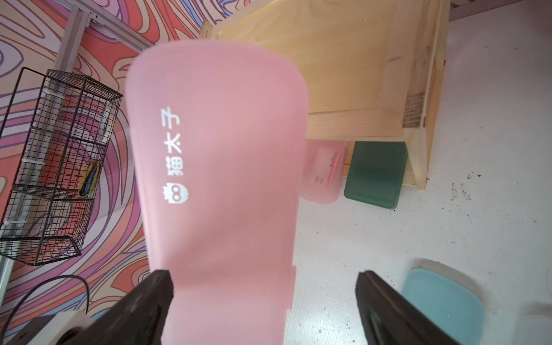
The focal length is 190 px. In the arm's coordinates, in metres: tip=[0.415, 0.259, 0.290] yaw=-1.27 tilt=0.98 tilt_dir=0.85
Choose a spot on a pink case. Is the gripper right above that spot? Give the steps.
Pink case: at (217, 103)
Where the gripper would land: (292, 276)
Error right in the image ≈ 0.005 m, ignoring height (the point only appears left of the landing spot because of the viewpoint)
Error up in the image ≈ 0.071 m
Image right, in the arm's axes = (cos(yaw), sin(yaw)) = (cos(-1.27), sin(-1.27)) = (0.296, -0.955)
Image up, in the arm's axes = (-sin(yaw), cos(yaw)) = (0.955, 0.296)
Move = error right × image right + error up × image up = 0.005 × (0.296, -0.955) + 0.071 × (0.955, 0.296) = (0.069, 0.016) m
Goal = tip + move = (0.415, 0.259) + (0.069, 0.016) = (0.484, 0.275) m
Length of the move = √(0.069² + 0.016²) = 0.071 m
Lined up (within 0.02 m)? 0.071 ≥ 0.02, so no
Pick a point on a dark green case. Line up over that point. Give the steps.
Dark green case: at (378, 162)
Where the gripper would land: (292, 276)
Error right in the image ≈ 0.030 m
Error up in the image ≈ 0.121 m
Image right, in the arm's axes = (cos(yaw), sin(yaw)) = (cos(-1.27), sin(-1.27)) = (0.296, -0.955)
Image up, in the arm's axes = (-sin(yaw), cos(yaw)) = (0.955, 0.296)
Move = error right × image right + error up × image up = 0.030 × (0.296, -0.955) + 0.121 × (0.955, 0.296) = (0.124, 0.007) m
Goal = tip + move = (0.415, 0.259) + (0.124, 0.007) = (0.539, 0.266) m
Length of the move = √(0.124² + 0.007²) = 0.124 m
Lined up before moving (within 0.02 m)? 0.124 ≥ 0.02, so no
